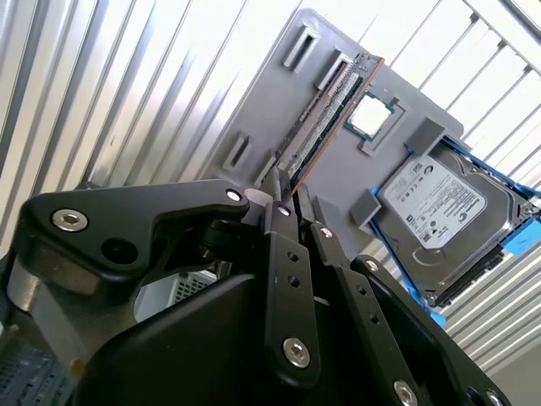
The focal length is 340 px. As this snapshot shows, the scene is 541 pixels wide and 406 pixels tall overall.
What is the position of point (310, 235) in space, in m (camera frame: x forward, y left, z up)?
(0.120, -0.015, -0.012)

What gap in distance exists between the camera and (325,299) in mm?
95

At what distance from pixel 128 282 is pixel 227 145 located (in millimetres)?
286

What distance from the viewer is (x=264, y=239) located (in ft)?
0.319

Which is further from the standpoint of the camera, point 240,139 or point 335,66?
point 240,139

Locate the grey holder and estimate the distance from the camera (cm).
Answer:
(393, 85), 31.6 cm

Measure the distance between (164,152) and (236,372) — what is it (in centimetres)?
31.0

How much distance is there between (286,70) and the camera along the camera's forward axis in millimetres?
306

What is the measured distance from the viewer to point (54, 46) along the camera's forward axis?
0.292 metres

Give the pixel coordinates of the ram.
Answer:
[325,115]

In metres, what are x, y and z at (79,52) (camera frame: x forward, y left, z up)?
(0.295, 0.170, 0.134)

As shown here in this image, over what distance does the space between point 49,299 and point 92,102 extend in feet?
1.000

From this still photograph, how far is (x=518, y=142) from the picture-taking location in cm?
35.8

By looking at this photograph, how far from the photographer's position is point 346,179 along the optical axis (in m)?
0.361

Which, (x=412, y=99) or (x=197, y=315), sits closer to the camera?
(x=197, y=315)

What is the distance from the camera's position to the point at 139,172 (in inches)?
13.84

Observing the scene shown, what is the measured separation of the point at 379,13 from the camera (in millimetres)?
292

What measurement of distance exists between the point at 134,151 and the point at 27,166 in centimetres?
11.5

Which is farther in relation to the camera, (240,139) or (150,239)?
(240,139)
